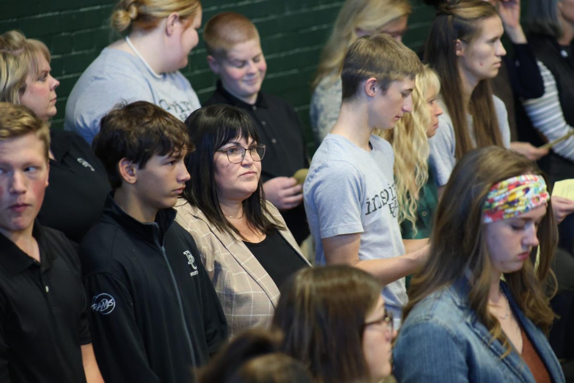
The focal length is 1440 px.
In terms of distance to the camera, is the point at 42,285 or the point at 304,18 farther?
the point at 304,18

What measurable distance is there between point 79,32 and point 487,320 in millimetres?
4260

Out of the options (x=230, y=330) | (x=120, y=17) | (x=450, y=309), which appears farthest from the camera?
(x=120, y=17)

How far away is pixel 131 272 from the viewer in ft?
14.7

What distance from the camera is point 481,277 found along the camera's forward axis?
158 inches

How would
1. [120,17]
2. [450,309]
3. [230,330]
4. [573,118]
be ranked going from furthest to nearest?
[573,118] > [120,17] > [230,330] > [450,309]

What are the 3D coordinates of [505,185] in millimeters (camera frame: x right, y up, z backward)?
(611, 17, -4025)

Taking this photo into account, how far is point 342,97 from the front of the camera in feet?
18.6

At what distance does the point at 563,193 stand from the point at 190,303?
8.83 feet

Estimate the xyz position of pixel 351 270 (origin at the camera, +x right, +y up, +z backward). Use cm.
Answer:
(16, -19, -345)

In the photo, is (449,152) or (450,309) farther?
(449,152)

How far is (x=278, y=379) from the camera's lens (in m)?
2.50

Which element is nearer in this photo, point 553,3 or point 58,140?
point 58,140

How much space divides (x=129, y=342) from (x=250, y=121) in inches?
54.1

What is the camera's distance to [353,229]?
5.26 metres

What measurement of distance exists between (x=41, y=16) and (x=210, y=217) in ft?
8.47

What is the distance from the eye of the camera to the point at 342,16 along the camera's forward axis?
8.11 m

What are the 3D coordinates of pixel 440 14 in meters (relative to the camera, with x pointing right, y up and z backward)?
(0.80, 0.92, -7.51)

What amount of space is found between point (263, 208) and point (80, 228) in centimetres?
73

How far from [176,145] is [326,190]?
73cm

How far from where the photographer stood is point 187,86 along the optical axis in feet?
24.3

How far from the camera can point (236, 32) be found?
757 centimetres

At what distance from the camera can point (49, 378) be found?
405cm
